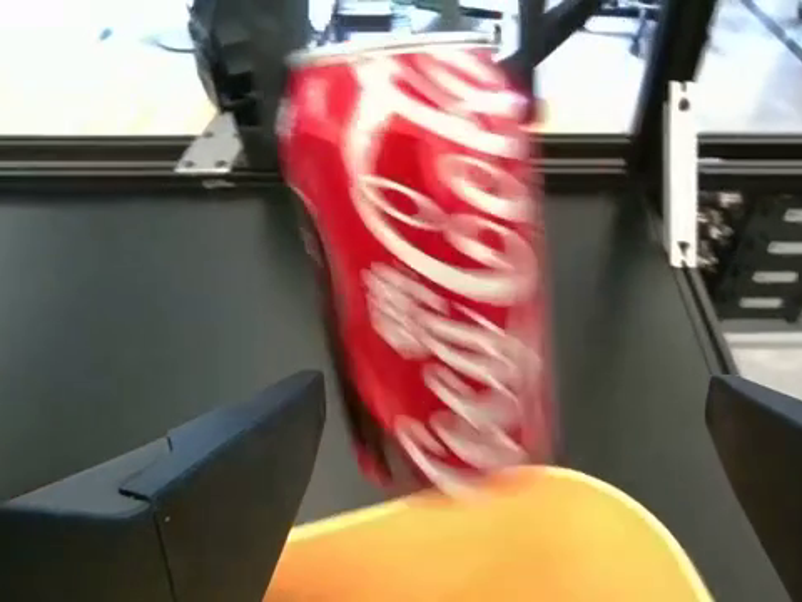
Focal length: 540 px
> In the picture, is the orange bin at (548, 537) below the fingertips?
yes
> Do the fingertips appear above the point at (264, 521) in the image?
yes
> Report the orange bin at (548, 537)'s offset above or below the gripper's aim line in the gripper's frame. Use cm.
down by 10.5 cm
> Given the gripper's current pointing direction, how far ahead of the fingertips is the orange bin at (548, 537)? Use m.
about 0.075 m
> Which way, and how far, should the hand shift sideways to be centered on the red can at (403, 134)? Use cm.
left by 2.6 cm
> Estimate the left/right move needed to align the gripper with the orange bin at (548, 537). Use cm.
right by 2.1 cm
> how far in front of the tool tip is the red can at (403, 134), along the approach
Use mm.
about 40 mm
